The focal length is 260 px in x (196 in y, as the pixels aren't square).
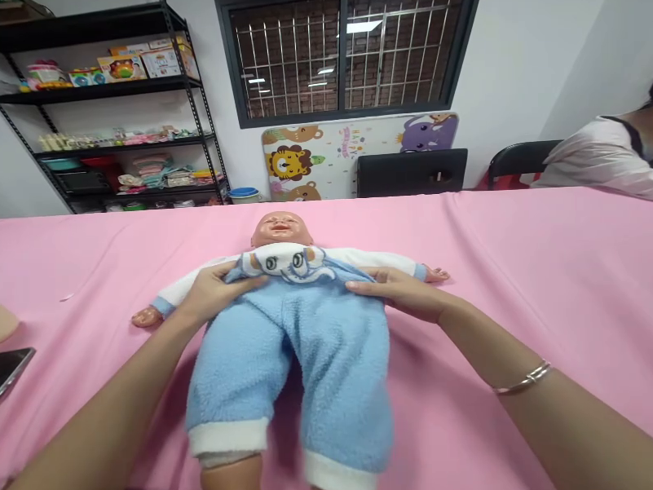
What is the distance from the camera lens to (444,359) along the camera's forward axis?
34.2cm

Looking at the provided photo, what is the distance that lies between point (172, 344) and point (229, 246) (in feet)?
1.09

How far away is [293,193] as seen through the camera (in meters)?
2.28

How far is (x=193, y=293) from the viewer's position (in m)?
0.29

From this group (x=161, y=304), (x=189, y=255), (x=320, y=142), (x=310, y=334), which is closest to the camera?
(x=310, y=334)

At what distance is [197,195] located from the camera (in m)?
2.05

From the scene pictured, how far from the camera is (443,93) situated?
2.11 meters

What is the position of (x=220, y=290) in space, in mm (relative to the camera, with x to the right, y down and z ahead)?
(-126, 71, 294)

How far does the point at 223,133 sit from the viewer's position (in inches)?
75.67

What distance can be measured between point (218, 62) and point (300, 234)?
7.364 feet

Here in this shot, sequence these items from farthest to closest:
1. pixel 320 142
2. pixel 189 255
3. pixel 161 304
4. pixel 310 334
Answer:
1. pixel 320 142
2. pixel 189 255
3. pixel 161 304
4. pixel 310 334

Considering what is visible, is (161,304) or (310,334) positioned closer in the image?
(310,334)

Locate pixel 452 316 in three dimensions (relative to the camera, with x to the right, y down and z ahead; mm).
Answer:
(119, 91, 297)

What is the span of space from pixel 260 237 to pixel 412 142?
93.37 inches

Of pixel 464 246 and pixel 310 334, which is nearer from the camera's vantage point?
pixel 310 334

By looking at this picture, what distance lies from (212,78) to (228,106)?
0.27 metres

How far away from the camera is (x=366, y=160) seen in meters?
2.29

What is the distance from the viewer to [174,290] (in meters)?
0.36

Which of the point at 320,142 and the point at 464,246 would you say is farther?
the point at 320,142

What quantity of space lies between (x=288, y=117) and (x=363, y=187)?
104.3 cm

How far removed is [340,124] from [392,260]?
213.9cm

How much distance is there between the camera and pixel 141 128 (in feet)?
5.74

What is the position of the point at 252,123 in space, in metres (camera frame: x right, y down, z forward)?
(-0.606, -1.329, 1.967)
